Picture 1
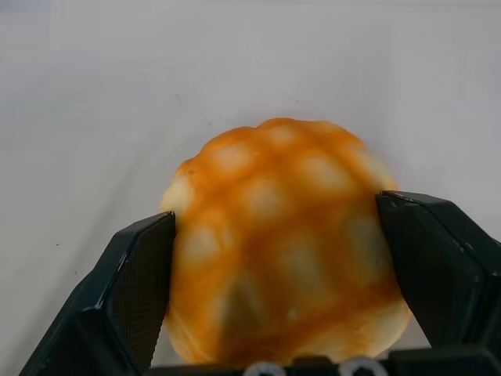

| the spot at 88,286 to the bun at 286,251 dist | 1.7 in |
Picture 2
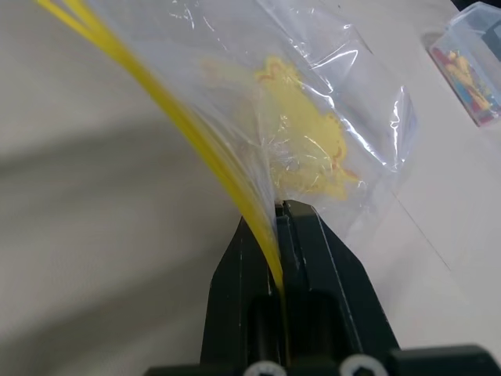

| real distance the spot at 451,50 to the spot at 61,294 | 14.1 in |
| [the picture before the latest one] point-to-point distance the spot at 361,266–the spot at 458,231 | 0.9 in |
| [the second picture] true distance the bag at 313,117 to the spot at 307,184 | 1.3 in |
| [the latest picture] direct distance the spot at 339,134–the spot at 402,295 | 3.0 in |
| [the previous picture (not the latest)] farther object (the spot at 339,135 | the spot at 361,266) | the spot at 339,135 |
